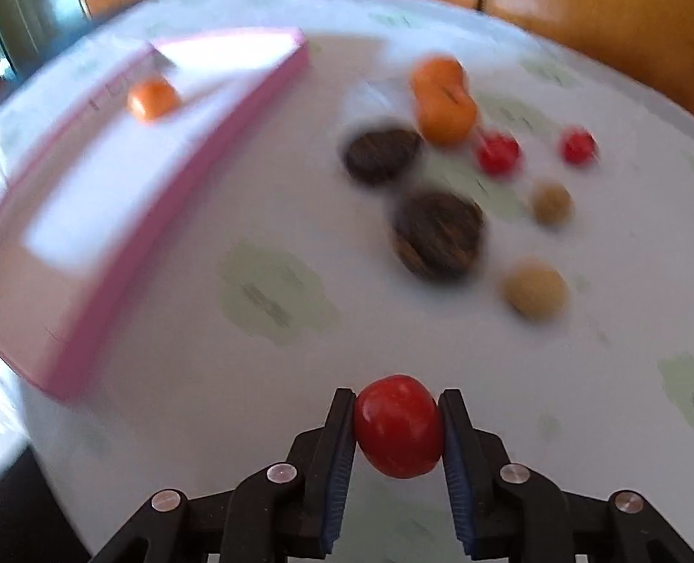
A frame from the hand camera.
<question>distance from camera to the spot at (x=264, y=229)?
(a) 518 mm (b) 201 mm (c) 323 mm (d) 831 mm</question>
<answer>(b)</answer>
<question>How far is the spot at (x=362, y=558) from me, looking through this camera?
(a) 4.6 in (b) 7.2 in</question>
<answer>(a)</answer>
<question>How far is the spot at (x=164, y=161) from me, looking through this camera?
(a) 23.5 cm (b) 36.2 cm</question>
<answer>(a)</answer>
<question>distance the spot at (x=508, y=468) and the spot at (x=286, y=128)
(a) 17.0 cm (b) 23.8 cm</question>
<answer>(b)</answer>
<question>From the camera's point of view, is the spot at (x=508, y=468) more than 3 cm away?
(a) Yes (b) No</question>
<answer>(a)</answer>
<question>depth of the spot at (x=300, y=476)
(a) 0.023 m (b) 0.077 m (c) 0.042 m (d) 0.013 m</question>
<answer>(b)</answer>
